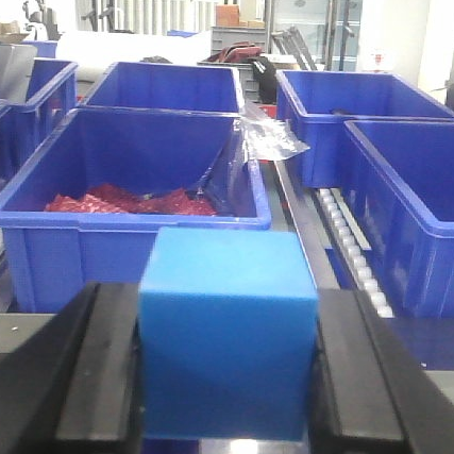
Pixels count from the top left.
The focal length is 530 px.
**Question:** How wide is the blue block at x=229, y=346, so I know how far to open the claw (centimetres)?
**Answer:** Around 3.3 centimetres across.

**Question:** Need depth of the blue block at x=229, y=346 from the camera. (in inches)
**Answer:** 3.9 inches or so.

